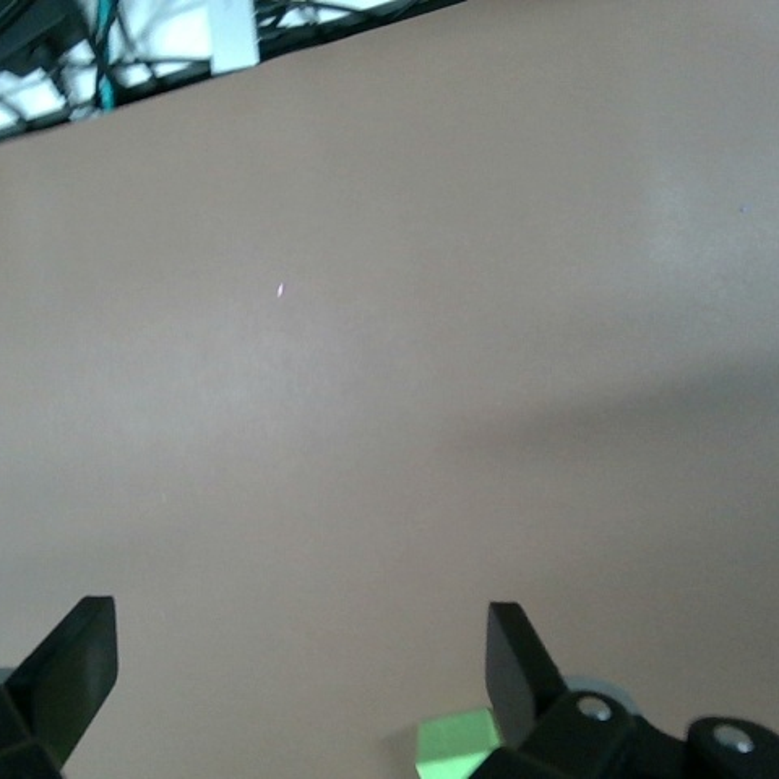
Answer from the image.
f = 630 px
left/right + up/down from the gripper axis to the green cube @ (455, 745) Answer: 3.8 inches right / 9.4 inches down
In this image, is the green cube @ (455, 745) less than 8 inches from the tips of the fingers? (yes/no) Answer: No
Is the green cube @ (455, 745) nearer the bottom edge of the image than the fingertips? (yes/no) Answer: Yes
